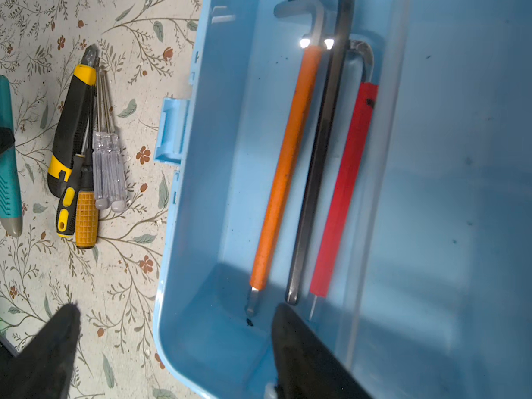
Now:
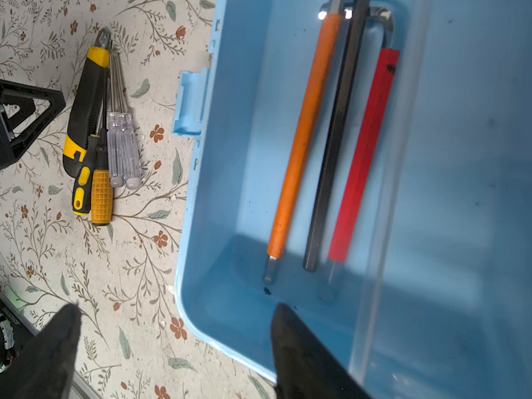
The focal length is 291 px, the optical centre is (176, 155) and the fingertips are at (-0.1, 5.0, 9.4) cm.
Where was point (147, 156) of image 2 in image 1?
[133, 177]
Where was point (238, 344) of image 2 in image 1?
[215, 386]
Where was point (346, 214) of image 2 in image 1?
[327, 249]
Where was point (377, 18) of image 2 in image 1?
[356, 51]
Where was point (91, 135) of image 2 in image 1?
[76, 154]
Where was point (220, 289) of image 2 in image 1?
[200, 322]
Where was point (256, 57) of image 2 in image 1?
[239, 84]
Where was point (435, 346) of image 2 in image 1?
[414, 385]
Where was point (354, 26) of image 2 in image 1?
[334, 58]
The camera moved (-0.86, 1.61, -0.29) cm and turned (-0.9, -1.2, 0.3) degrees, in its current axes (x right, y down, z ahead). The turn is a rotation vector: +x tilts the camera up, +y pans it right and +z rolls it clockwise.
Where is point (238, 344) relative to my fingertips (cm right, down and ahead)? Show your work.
In image 1: (215, 386)
Lens distortion: small
Without the rotation = (215, 386) rotated by (0.9, 1.2, -0.3) degrees = (222, 379)
Parallax in y = 379 - 344 = 35 px
Pixels from centre = 379 - 155 = 224 px
Depth = (focal length * move down - pixels from centre * move ahead) / parallax = (291 * 1.61 - 224 * (-0.29)) / 35 = (468.51 - (-64.96)) / 35 = 533.47 / 35 = 15.2 cm
Right of the camera ≈ 3.3 cm
Down from the camera ≈ 9.3 cm
Offset = (right, down, depth) - fingertips = (3.3, 9.3, 15.2) - (-0.1, 5.0, 9.4) = (3.4, 4.3, 5.8) cm
Is that point where the fingertips would close? no
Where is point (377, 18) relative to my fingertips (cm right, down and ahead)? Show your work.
In image 1: (356, 51)
Lens distortion: small
Without the rotation = (356, 51) rotated by (0.9, 1.2, -0.3) degrees = (365, 43)
Parallax in y = 43 - 18 = 25 px
Pixels from centre = 43 - 155 = -112 px
Depth = (focal length * move down - pixels from centre * move ahead) / parallax = (291 * 1.61 - (-112) * (-0.29)) / 25 = (468.51 - 32.48) / 25 = 436.03 / 25 = 17.4 cm
Right of the camera ≈ 12.1 cm
Down from the camera ≈ -7.7 cm
Offset = (right, down, depth) - fingertips = (12.1, -7.7, 17.4) - (-0.1, 5.0, 9.4) = (12.2, -12.7, 8.0) cm
Is that point where the fingertips would close? no
